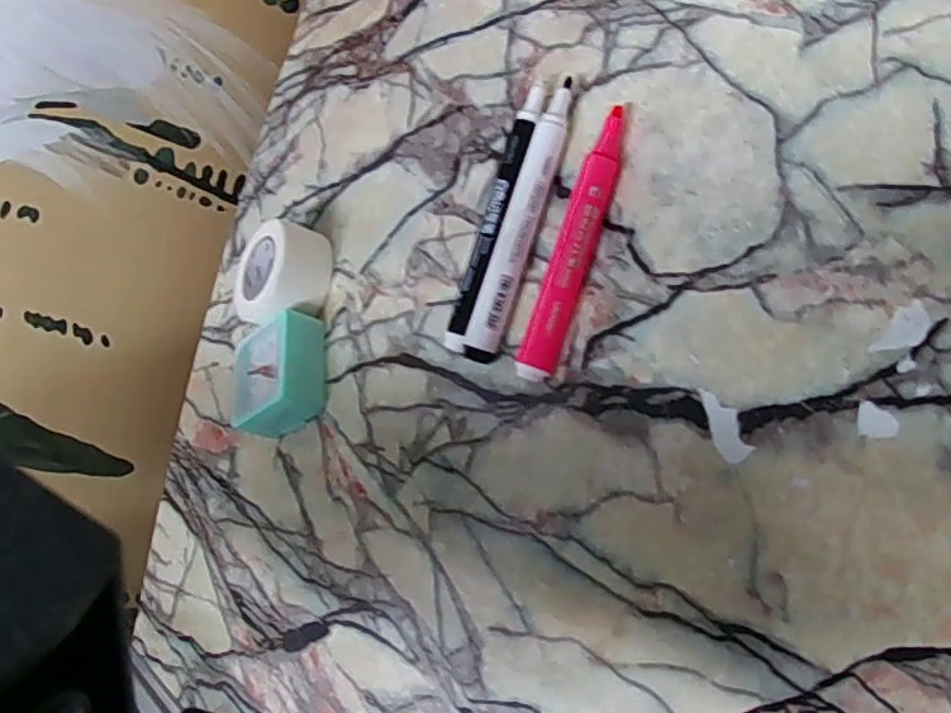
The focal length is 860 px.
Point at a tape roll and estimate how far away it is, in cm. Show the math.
Pixel: (288, 262)
Opposite edges: (271, 318), (297, 225)
Span in pixels = √((297 - 271)² + (318 - 225)²) = 97 px
Actual span ≈ 6.0 cm
Distance from the camera = focal length · actual span / span in pixels = 860 · 6.0 / 97 = 53.2 cm
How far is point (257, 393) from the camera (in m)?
0.50
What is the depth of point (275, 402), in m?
0.48
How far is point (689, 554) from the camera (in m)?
0.28
